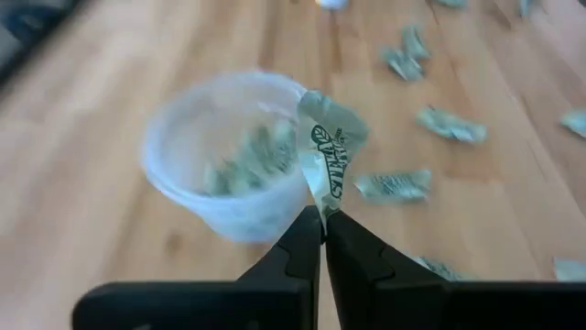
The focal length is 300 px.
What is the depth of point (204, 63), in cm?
35.8
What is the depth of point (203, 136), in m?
0.214
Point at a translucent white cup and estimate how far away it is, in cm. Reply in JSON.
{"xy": [198, 127], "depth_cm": 20.8}
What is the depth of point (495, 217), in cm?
21.6
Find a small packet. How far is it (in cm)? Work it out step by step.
Position in the image: (399, 187)
Edge pixels: (361, 191), (429, 184)
Apparent size = sqrt((429 - 361)^2 + (191 - 184)^2) = 68 px
Physical size: about 5.4 cm
Depth = focal length * physical size / apparent size = 300 * 5.4 / 68 = 23.8 cm
